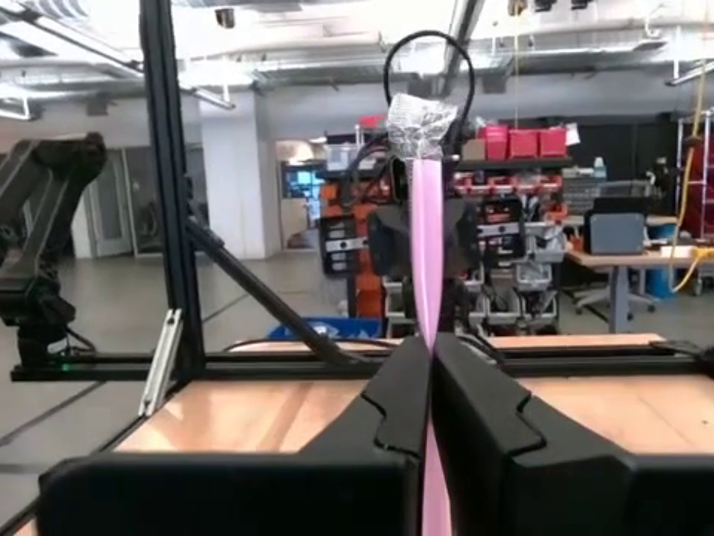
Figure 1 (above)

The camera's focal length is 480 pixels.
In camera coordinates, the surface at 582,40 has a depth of 432.9 centimeters.
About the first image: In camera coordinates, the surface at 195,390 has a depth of 67.7 centimeters.
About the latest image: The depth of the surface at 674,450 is 45.6 centimeters.
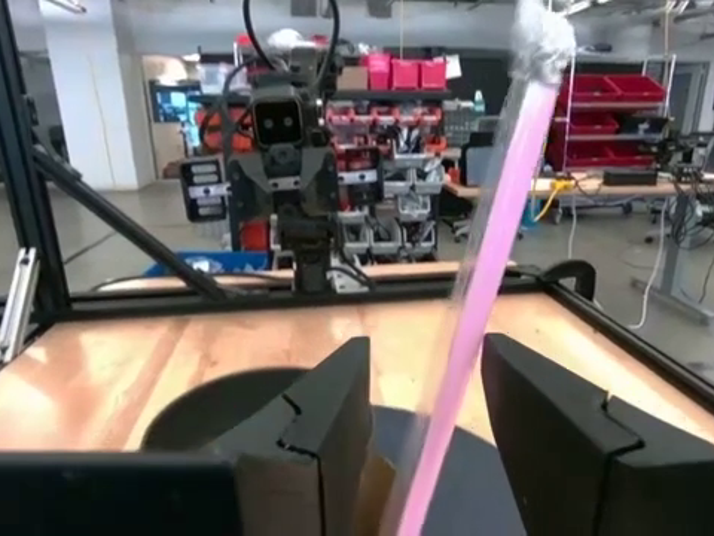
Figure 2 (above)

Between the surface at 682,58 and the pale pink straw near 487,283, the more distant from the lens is the surface at 682,58.
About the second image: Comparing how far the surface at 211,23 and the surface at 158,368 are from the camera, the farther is the surface at 211,23.
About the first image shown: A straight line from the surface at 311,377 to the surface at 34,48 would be 541.9 centimeters long.
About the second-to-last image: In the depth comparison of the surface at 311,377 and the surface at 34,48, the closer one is the surface at 311,377.
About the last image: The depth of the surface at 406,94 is 219.4 centimeters.
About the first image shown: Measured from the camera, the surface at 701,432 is 48.4 centimeters away.
